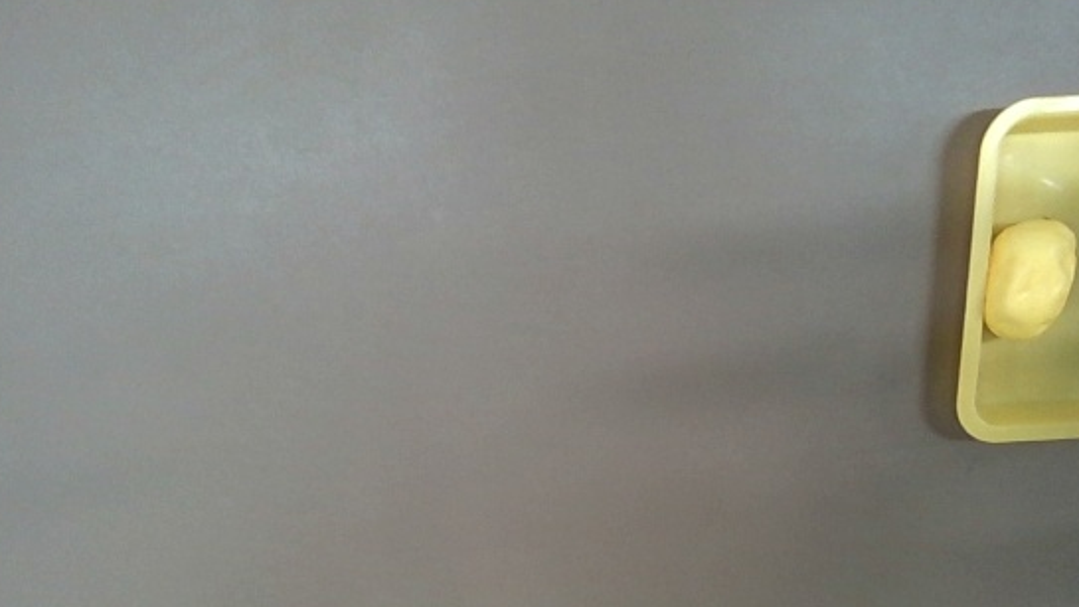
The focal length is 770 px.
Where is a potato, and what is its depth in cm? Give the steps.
Location: (1030, 277)
Endpoints: (1023, 339), (1036, 221)
Size in the image = sqrt((1036 - 1023)**2 + (339 - 221)**2) = 119 px
True size ~ 8.9 cm
Depth = focal length * true size / size in the image = 770 * 8.9 / 119 = 57.6 cm
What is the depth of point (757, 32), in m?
0.557
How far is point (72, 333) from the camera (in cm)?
62.0
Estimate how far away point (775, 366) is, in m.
0.624
